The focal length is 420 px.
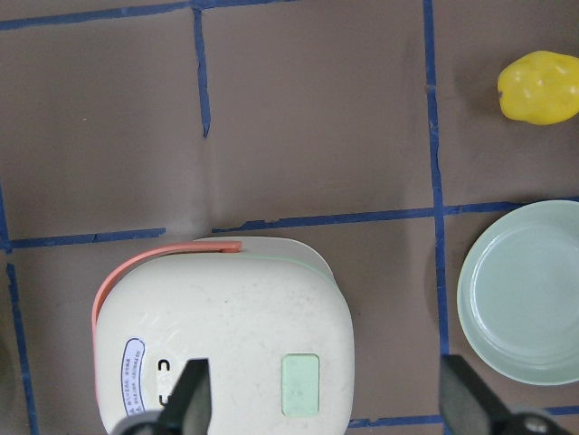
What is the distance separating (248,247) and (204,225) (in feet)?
0.43

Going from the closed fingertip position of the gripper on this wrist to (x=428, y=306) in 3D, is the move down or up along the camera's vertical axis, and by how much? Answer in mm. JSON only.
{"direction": "down", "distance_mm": 42}

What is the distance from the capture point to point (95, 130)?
45.8 cm

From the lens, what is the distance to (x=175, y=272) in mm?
292

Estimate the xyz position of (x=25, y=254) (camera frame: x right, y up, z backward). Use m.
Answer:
(-0.305, -0.045, -0.472)

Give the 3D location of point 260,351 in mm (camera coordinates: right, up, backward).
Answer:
(-24, -93, -284)

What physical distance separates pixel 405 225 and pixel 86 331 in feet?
1.25

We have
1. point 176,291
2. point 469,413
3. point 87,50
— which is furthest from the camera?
point 87,50

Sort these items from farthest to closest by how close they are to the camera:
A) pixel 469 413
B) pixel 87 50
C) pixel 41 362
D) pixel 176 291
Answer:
1. pixel 41 362
2. pixel 87 50
3. pixel 176 291
4. pixel 469 413

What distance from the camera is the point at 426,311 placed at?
46.6 centimetres

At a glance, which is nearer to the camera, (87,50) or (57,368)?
(87,50)

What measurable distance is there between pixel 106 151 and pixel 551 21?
0.49 metres

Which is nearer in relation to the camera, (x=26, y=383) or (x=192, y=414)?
(x=192, y=414)

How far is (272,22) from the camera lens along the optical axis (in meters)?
0.44

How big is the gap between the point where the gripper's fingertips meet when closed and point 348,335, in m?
0.14

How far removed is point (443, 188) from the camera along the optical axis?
453 millimetres

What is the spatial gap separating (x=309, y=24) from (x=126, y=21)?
19.7cm

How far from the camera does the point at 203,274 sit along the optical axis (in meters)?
0.29

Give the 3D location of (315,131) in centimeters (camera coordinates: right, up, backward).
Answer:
(2.2, 8.9, -45.1)

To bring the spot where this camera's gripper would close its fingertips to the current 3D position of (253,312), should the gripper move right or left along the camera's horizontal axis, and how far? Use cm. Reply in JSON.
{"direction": "left", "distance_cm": 3.9}

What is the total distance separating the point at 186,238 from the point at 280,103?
18.1 cm

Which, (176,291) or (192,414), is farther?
(176,291)

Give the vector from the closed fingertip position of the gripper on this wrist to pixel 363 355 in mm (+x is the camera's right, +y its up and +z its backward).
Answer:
(66, -99, -313)

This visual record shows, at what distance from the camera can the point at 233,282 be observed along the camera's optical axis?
28.6cm

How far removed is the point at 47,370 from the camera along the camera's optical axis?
484 millimetres

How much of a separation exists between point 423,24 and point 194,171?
28.9cm

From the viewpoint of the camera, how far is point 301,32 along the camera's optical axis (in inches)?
17.40
